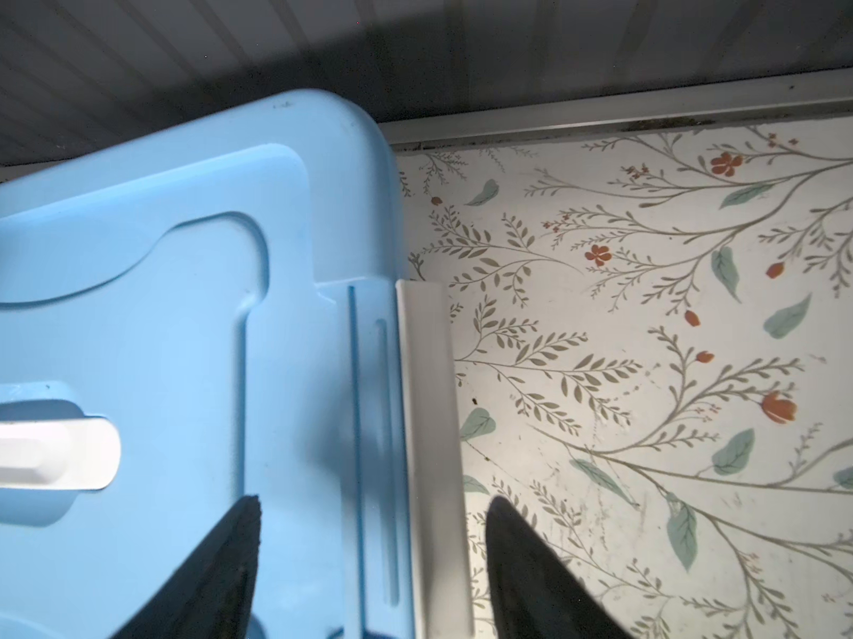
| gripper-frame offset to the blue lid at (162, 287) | 7.9 centimetres to the left, then 3.4 centimetres up, then 6.5 centimetres forward. |
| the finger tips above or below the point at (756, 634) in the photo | Above. |
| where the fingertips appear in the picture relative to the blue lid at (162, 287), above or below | Below. |
